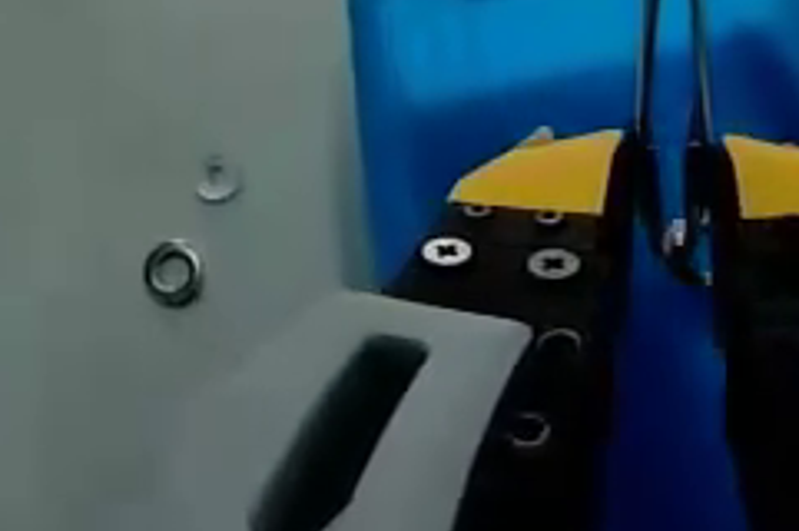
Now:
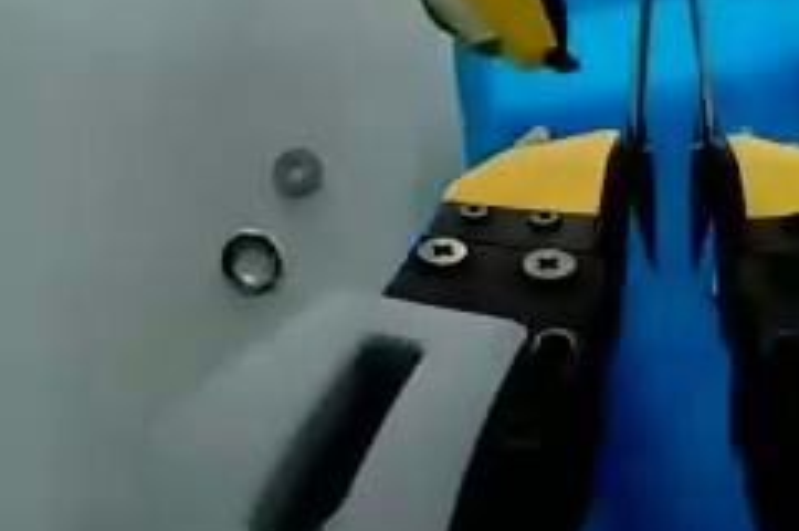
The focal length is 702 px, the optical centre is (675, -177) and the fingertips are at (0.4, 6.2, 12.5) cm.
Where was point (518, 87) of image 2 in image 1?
[429, 77]
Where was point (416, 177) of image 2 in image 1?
[331, 174]
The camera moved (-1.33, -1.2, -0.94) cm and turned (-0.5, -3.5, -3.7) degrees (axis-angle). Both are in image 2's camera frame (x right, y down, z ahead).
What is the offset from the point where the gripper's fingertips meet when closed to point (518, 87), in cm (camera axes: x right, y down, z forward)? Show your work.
Same point in image 1: (429, 77)
Lens distortion: too large to triangulate
Estimated depth ≈ 18.1 cm
Right of the camera ≈ -4.3 cm
Down from the camera ≈ 7.3 cm
Offset = (right, down, depth) - fingertips = (-4.3, 7.3, 18.1) - (0.4, 6.2, 12.5) = (-4.7, 1.1, 5.6) cm
Between the fingers? no
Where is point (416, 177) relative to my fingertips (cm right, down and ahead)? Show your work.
Same point in image 1: (331, 174)
Lens distortion: too large to triangulate
Estimated depth ≈ 17.0 cm
Right of the camera ≈ -7.3 cm
Down from the camera ≈ 10.0 cm
Offset = (right, down, depth) - fingertips = (-7.3, 10.0, 17.0) - (0.4, 6.2, 12.5) = (-7.7, 3.8, 4.5) cm
Between the fingers? no
